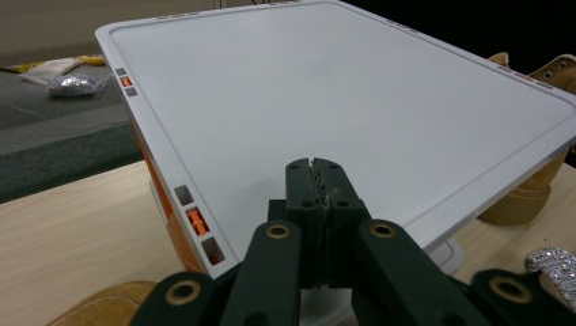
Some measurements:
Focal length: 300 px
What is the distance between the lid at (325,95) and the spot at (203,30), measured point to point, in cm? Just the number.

12.7

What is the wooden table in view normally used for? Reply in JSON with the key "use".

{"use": "holding things up on a flat surface"}

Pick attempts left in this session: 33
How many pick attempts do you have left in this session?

33 pick attempts

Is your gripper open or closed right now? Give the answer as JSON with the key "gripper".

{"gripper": "closed"}

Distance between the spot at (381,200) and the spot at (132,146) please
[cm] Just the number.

145.1

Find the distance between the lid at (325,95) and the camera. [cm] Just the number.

17.5

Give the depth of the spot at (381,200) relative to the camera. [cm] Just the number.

10.1

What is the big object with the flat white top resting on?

It is resting on a light wooden table.

